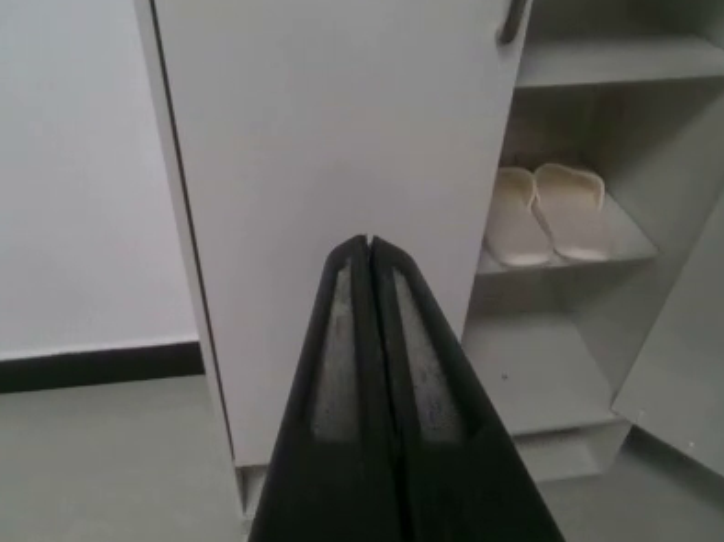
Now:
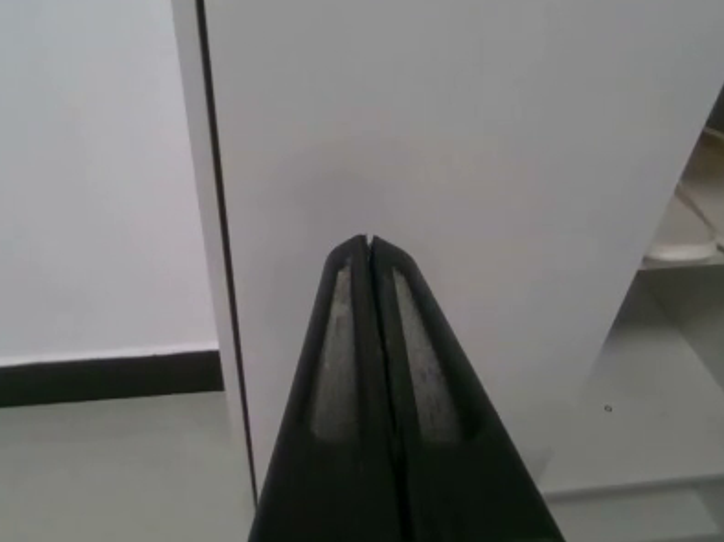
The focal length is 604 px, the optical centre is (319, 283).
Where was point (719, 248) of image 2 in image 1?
[557, 255]
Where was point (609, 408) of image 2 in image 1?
[506, 376]
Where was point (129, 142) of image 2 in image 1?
[134, 183]
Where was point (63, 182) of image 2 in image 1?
[85, 213]
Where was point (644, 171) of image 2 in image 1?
[463, 214]
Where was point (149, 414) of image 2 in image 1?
[153, 392]
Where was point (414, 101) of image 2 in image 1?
[309, 182]
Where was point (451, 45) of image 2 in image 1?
[326, 151]
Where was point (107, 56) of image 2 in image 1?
[118, 122]
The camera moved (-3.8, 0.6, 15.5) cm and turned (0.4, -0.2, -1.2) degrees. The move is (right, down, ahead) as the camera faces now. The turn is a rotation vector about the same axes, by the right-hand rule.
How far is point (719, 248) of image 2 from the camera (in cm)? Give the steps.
In image 1: (557, 255)
Lens distortion: small
Without the rotation = (557, 255) rotated by (-0.4, 0.2, 1.2) degrees = (560, 264)
Shift in x = 560 - 719 = -159 px
Pixels from centre = 560 - 319 = 241 px
Depth = (focal length * move right - pixels from centre * move ahead) / shift = (604 * (-3.8) - 241 * 15.5) / (-159) = (-2295.2 - 3735.5) / (-159) = -6030.7 / (-159) = 37.9 cm
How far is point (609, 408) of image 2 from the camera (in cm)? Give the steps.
In image 1: (506, 376)
Lens distortion: small
Without the rotation = (506, 376) rotated by (-0.4, 0.2, 1.2) degrees = (506, 384)
Shift in x = 506 - 609 = -103 px
Pixels from centre = 506 - 319 = 187 px
Depth = (focal length * move right - pixels from centre * move ahead) / shift = (604 * (-3.8) - 187 * 15.5) / (-103) = (-2295.2 - 2898.5) / (-103) = -5193.7 / (-103) = 50.4 cm
